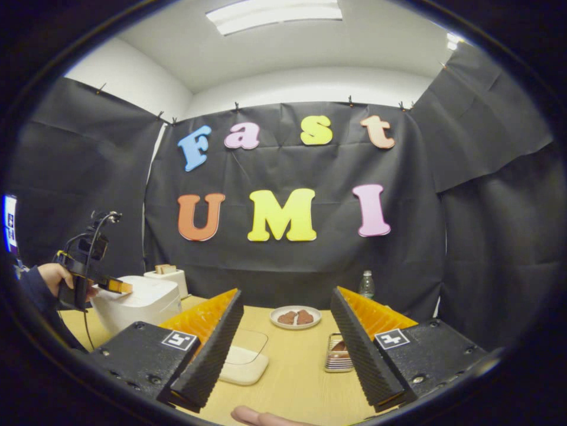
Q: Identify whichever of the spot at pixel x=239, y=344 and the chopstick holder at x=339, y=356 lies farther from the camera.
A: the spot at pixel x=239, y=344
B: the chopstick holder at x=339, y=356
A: A
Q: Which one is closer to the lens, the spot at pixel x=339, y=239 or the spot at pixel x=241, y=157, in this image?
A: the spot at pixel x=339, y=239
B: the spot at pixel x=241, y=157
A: A
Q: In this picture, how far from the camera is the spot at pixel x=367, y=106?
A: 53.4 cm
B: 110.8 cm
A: B
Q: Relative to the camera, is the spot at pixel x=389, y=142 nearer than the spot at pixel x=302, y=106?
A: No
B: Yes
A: B
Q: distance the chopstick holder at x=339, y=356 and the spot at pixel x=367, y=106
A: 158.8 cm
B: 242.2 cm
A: A
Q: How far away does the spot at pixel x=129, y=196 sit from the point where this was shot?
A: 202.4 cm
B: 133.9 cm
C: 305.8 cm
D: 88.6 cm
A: D
